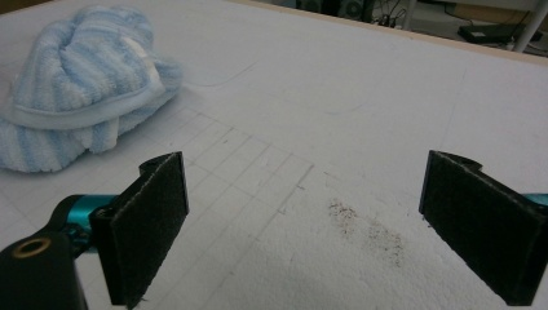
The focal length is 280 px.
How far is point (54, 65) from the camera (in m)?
0.189
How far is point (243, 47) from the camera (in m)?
0.352
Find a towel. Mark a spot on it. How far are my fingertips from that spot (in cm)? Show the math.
Where the fingertips would meet: at (295, 171), depth: about 11.2 cm
Towel: at (78, 83), depth: about 18.7 cm
Ahead = object depth - fingertip depth = 18.7 - 11.2 = 7.5 cm
Right of the fingertips: about -14.0 cm
Down from the fingertips: about -5.4 cm
Straight-line distance = sqrt(ahead^2 + right^2 + down^2) = sqrt(7.5^2 + (-14.0)^2 + (-5.4)^2) = 16.8 cm
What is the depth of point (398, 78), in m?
0.290
